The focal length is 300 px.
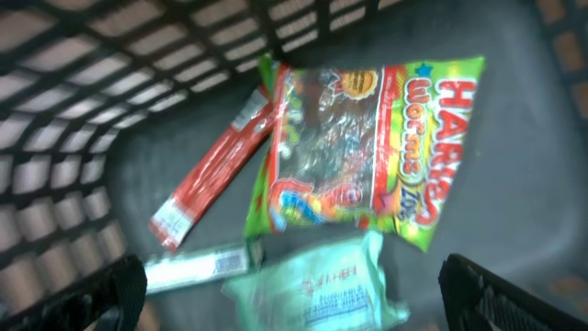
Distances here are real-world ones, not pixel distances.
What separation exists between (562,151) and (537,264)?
0.286ft

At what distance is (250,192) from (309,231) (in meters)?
0.058

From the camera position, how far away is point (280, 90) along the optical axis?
0.669 ft

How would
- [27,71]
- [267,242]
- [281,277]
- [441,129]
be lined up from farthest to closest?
[267,242] > [281,277] > [441,129] > [27,71]

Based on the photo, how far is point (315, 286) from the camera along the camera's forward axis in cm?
22.0

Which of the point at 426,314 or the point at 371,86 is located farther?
the point at 426,314

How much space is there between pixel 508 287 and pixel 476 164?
0.608 ft

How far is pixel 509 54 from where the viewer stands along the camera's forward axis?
22.3cm

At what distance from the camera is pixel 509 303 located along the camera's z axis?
2.57 inches

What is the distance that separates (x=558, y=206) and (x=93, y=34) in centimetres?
31.6

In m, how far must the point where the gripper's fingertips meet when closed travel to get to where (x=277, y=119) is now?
0.127

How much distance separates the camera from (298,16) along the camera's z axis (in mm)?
181

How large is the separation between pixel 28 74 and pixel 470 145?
0.276m

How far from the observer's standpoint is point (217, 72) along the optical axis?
20.9 centimetres

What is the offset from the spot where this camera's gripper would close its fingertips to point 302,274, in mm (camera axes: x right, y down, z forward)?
(7, 47, 128)

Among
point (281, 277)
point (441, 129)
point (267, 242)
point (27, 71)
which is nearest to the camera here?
point (27, 71)

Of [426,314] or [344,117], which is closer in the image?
[344,117]

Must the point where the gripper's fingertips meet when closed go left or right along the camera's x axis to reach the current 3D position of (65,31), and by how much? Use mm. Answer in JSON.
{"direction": "left", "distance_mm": 94}

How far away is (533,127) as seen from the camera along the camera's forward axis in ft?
0.731

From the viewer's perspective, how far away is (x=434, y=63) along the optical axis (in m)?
0.199

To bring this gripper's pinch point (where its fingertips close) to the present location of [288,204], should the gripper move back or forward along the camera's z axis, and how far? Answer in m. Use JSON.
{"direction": "forward", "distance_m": 0.114}

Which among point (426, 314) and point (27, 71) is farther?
point (426, 314)

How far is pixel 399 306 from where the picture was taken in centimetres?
23.7

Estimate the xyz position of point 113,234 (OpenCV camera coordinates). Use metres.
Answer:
(-0.147, 0.056, 0.240)

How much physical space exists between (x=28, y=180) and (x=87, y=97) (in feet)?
0.225

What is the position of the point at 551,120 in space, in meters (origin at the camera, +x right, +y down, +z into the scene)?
(0.191, -0.034, 0.219)

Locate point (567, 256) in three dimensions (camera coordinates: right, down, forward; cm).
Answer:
(20.2, 6.7, 21.9)
